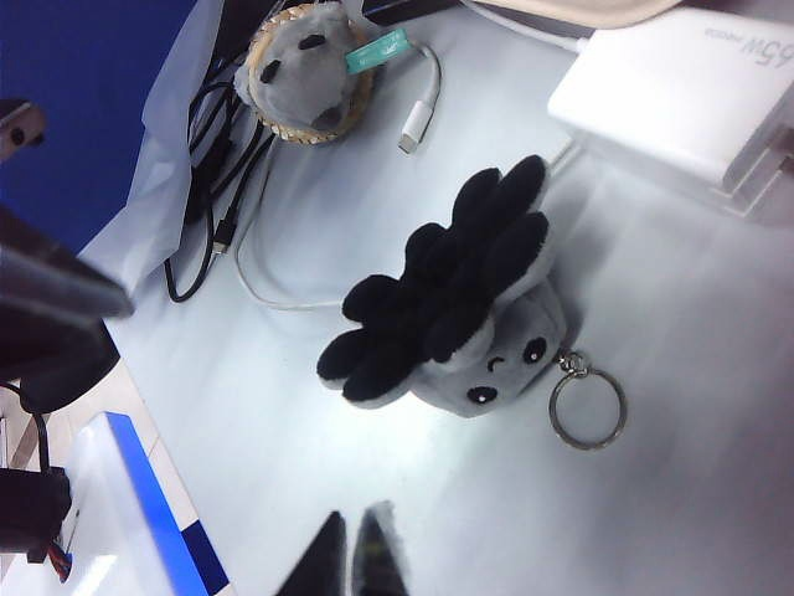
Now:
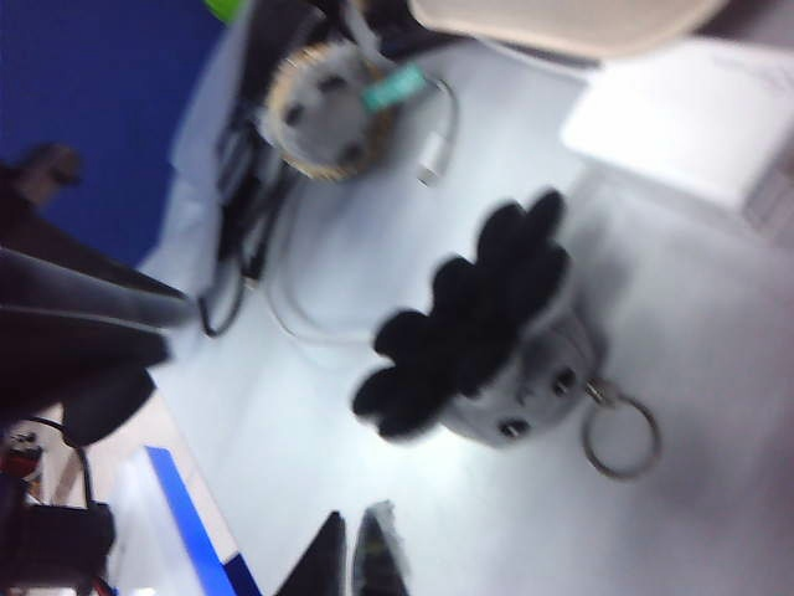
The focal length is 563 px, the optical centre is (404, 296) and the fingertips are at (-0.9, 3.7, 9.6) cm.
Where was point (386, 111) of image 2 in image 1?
[367, 73]
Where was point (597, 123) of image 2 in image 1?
[584, 91]
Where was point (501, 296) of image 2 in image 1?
[475, 261]
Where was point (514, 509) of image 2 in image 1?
[480, 478]
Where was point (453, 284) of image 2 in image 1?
[425, 249]
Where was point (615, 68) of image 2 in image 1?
[605, 36]
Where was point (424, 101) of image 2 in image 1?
[409, 67]
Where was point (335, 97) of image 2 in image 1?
[315, 56]
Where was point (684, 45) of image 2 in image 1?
[676, 15]
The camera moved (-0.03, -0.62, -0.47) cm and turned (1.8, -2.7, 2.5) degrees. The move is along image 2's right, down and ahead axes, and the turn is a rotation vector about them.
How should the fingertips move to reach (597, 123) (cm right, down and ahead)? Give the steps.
Match in image 1: (584, 91)
Lens distortion: small
Corrected for the turn = (584, 91) rotated by (-1.8, 2.7, -2.5) degrees = (603, 99)
Shift in y = 99 − 123 = -24 px
Pixels from centre = 99 − 296 = -197 px
Depth = (focal length × move down − pixels from centre × move ahead) ÷ shift = (563 × (-0.62) − (-197) × (-0.47)) ÷ (-24) = (-349.06 − 92.59) ÷ (-24) = -441.65 ÷ (-24) = 18.4 cm
Right of the camera = (x − centre x) × depth ÷ focal length = (597 − 404) × 18.4 ÷ 563 = 6.3 cm
Down from the camera = (y − centre y) × depth ÷ focal length = (123 − 296) × 18.4 ÷ 563 = -5.7 cm
From the fingertips = (right, down, depth) − fingertips = (6.3, -5.7, 18.4) − (-0.9, 3.7, 9.6) = (7.2, -9.4, 8.8) cm
Is that point where the fingertips would close? no
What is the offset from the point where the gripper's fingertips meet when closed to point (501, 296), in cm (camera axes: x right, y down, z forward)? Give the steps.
Match in image 1: (475, 261)
Lens distortion: small
Corrected for the turn = (475, 261) rotated by (-1.8, 2.7, -2.5) degrees = (501, 275)
Shift in y = 275 − 296 = -21 px
Pixels from centre = 275 − 296 = -21 px
Depth = (focal length × move down − pixels from centre × move ahead) ÷ shift = (563 × (-0.62) − (-21) × (-0.47)) ÷ (-21) = (-349.06 − 9.87) ÷ (-21) = -358.93 ÷ (-21) = 17.1 cm
Right of the camera = (x − centre x) × depth ÷ focal length = (501 − 404) × 17.1 ÷ 563 = 2.9 cm
Down from the camera = (y − centre y) × depth ÷ focal length = (296 − 296) × 17.1 ÷ 563 = 0.0 cm
From the fingertips = (right, down, depth) − fingertips = (2.9, 0.0, 17.1) − (-0.9, 3.7, 9.6) = (3.8, -3.7, 7.5) cm
Is that point where the fingertips would close? no
